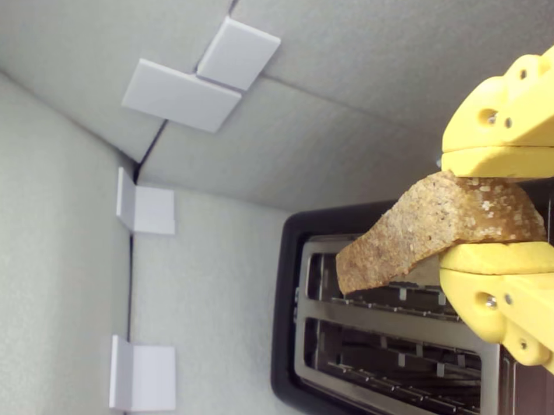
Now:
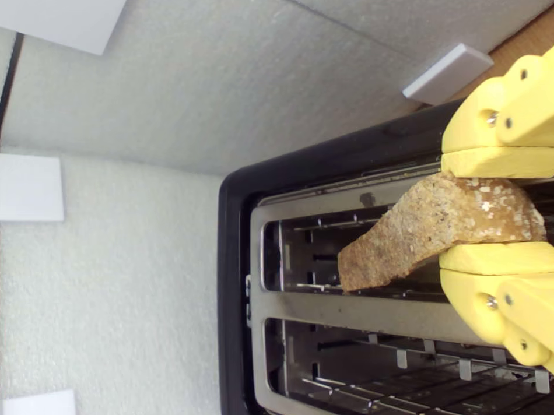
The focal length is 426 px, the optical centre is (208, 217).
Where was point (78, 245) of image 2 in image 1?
[183, 253]
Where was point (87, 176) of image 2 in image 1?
[193, 206]
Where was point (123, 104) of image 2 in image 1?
[222, 159]
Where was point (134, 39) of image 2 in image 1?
[235, 124]
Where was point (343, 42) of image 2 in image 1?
[384, 130]
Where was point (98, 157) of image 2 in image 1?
[200, 193]
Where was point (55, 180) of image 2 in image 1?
[172, 208]
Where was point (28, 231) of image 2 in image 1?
[154, 240]
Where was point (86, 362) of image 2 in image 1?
[183, 330]
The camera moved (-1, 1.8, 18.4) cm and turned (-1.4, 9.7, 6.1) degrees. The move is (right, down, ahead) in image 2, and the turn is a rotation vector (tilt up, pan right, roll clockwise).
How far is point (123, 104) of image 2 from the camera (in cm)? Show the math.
In image 1: (222, 159)
Lens distortion: small
Without the rotation = (222, 159) rotated by (1.4, -9.7, -6.1) degrees = (143, 150)
Disparity in y = 150 - 104 = 46 px
Pixels from centre = 150 - 217 = -67 px
Depth = (focal length · move down - pixels from centre · move ahead) / disparity = (426 · 1.8 - (-67) · 18.4) / 46 = (766.8 - (-1232.8)) / 46 = 1999.6 / 46 = 43.5 cm
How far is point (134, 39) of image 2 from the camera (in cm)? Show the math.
In image 1: (235, 124)
Lens distortion: small
Without the rotation = (235, 124) rotated by (1.4, -9.7, -6.1) degrees = (152, 114)
Disparity in y = 114 - 39 = 75 px
Pixels from centre = 114 - 217 = -103 px
Depth = (focal length · move down - pixels from centre · move ahead) / disparity = (426 · 1.8 - (-103) · 18.4) / 75 = (766.8 - (-1895.2)) / 75 = 2662 / 75 = 35.5 cm
